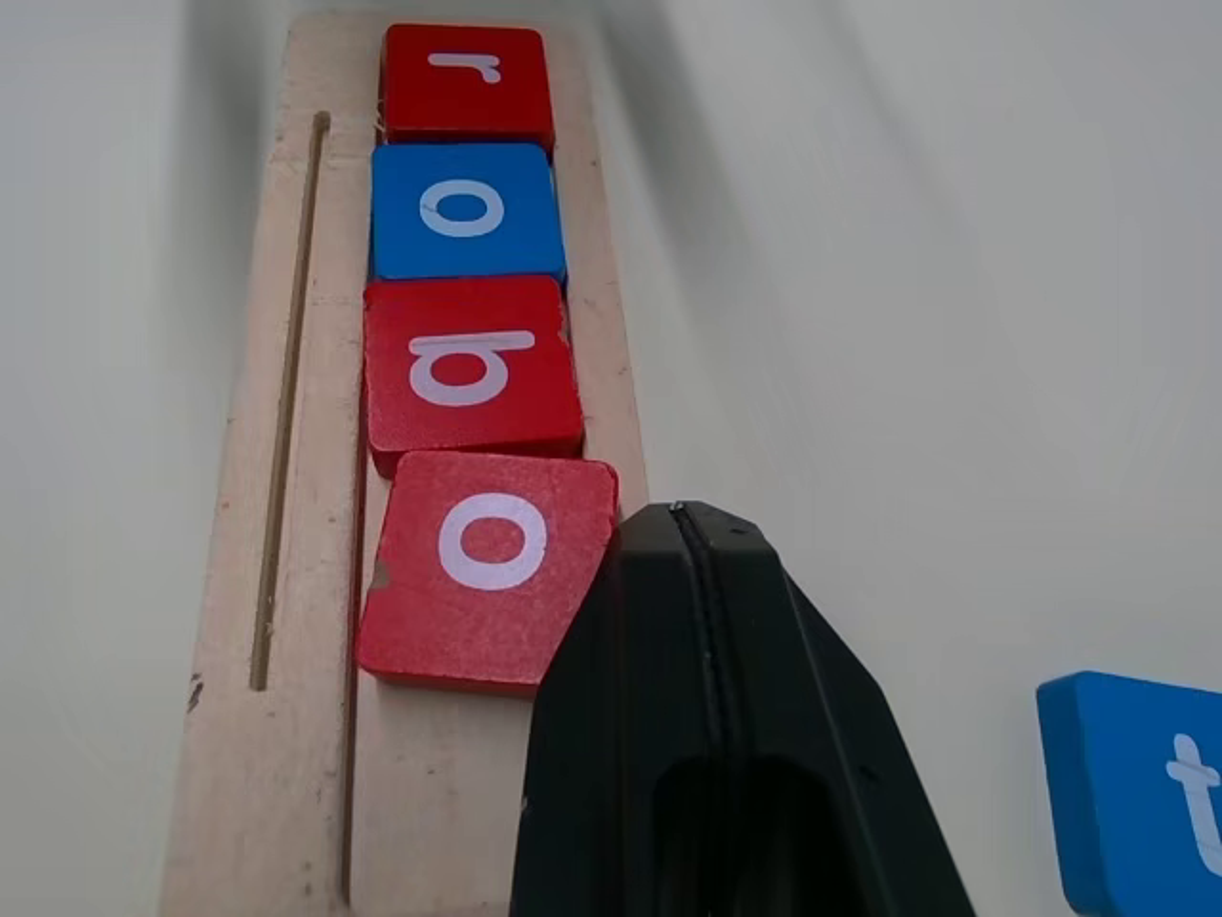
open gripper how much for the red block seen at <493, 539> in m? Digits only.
0.024

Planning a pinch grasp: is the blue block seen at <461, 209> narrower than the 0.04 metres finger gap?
Yes

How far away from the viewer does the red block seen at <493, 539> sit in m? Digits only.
0.089

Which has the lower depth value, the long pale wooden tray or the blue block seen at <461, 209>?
long pale wooden tray

